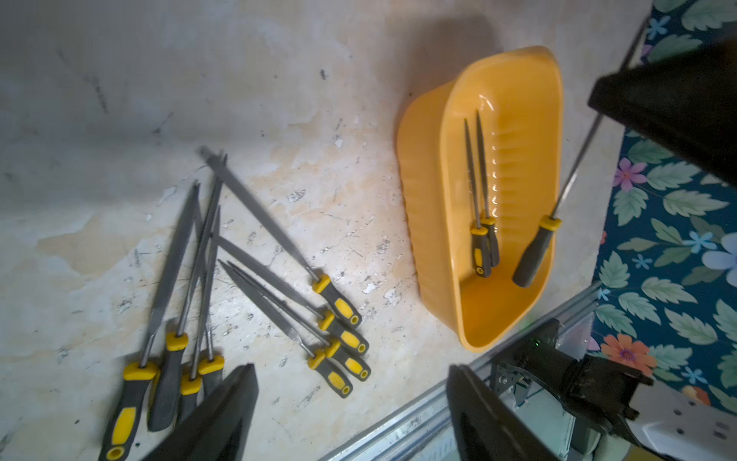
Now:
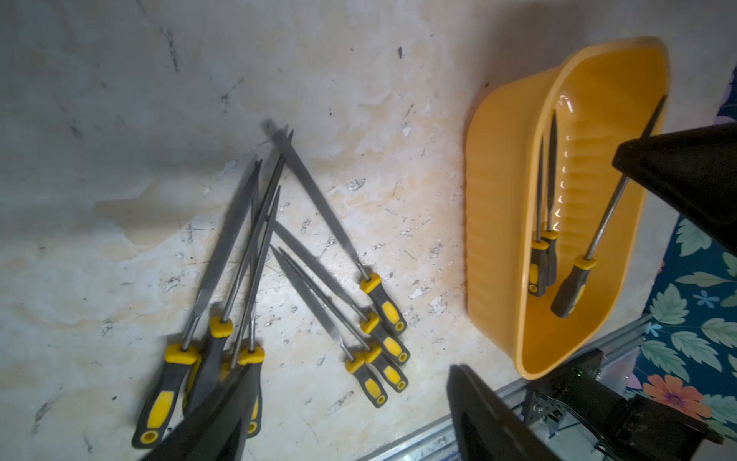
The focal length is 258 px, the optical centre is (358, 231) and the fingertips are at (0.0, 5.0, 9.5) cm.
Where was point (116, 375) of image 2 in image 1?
[76, 399]
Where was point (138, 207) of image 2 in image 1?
[82, 239]
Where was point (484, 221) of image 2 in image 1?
[419, 216]
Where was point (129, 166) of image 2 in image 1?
[69, 203]
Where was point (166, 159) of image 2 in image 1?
[104, 193]
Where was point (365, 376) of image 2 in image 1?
[328, 370]
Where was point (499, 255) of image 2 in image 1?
[434, 245]
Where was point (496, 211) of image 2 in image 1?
[426, 206]
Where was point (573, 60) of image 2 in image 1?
[467, 72]
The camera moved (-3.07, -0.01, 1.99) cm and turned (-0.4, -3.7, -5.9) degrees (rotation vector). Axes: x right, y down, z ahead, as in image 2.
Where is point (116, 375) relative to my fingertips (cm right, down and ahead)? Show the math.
In image 1: (76, 399)
Lens distortion: small
Without the rotation = (76, 399) rotated by (0.4, 3.7, 5.9) degrees = (97, 359)
Parallax in x = 97 − 116 = -19 px
Pixels from centre = 97 − 358 = -261 px
Depth = (focal length × move right − pixels from centre × move ahead) ÷ parallax = (258 × (-3.07) − (-261) × 1.99) ÷ (-19) = (-792.06 − (-519.39)) ÷ (-19) = -272.67 ÷ (-19) = 14.4 cm
Right of the camera ≈ -13.6 cm
Down from the camera ≈ 7.6 cm
From the fingertips = (right, down, depth) − fingertips = (-13.6, 7.6, 14.4) − (0.0, 5.0, 9.5) = (-13.6, 2.6, 4.9) cm
If I closed now, would that point be between the fingertips? no
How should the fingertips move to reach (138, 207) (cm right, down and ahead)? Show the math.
In image 1: (82, 239)
Lens distortion: small
Without the rotation = (82, 239) rotated by (0.4, 3.7, 5.9) degrees = (116, 211)
Parallax in x = 116 − 138 = -22 px
Pixels from centre = 116 − 358 = -242 px
Depth = (focal length × move right − pixels from centre × move ahead) ÷ parallax = (258 × (-3.07) − (-242) × 1.99) ÷ (-22) = (-792.06 − (-481.58)) ÷ (-22) = -310.48 ÷ (-22) = 14.1 cm
Right of the camera = (x − centre x) × depth ÷ focal length = (138 − 358) × 14.1 ÷ 258 = -12.0 cm
Down from the camera = (y − centre y) × depth ÷ focal length = (207 − 231) × 14.1 ÷ 258 = -1.3 cm
From the fingertips = (right, down, depth) − fingertips = (-12.0, -1.3, 14.1) − (0.0, 5.0, 9.5) = (-12.0, -6.3, 4.6) cm
If I closed now, would that point be between the fingertips? no
